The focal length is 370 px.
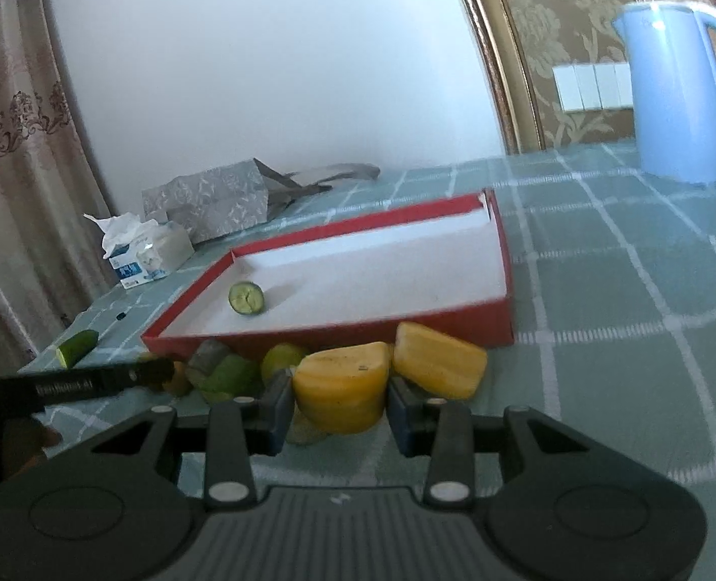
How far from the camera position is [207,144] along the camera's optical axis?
91.7 cm

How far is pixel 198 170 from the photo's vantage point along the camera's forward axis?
3.172ft

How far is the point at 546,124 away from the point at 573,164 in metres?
0.195

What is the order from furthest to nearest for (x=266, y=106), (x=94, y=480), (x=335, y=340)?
(x=266, y=106)
(x=335, y=340)
(x=94, y=480)

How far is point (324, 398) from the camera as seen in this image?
0.404 feet

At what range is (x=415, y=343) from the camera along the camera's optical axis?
0.618ft

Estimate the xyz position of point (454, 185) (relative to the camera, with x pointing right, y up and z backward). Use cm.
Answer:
(14.3, 15.4, -52.7)

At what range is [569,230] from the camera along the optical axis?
31.3 centimetres

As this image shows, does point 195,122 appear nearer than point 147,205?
No

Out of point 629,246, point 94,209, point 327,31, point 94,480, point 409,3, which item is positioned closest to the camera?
point 94,480

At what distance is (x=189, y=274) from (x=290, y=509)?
564 millimetres

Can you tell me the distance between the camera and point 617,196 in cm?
34.2

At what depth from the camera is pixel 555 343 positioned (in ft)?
0.672

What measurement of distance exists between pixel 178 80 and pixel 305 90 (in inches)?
15.37

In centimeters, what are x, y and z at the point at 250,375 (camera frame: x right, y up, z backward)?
(-7.0, -5.6, -23.6)

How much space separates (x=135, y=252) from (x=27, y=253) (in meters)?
0.672

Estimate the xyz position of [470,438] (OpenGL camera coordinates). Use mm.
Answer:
(25, -32, -76)

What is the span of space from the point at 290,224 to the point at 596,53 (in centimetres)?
66.7

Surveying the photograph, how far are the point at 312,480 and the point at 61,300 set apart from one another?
121.3 cm

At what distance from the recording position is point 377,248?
1.297 feet

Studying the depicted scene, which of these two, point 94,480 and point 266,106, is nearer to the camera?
point 94,480

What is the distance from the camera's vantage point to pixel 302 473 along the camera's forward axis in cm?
17.9

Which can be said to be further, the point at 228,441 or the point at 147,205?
the point at 147,205
